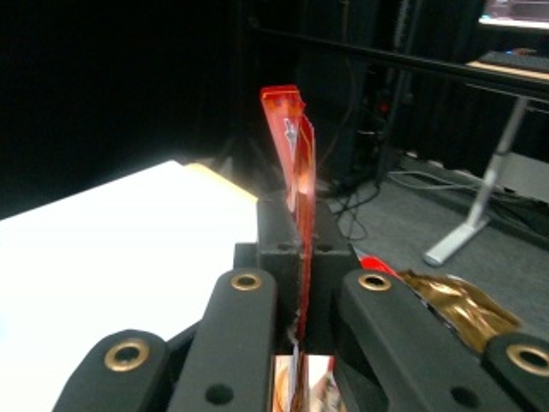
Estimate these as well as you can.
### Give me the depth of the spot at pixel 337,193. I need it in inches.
76.7 inches.

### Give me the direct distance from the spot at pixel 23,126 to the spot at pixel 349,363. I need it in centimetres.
132.9 centimetres.

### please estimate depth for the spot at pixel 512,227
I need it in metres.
1.799 metres.

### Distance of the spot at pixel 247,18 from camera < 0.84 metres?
No.

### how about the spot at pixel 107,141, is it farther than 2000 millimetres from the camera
No.

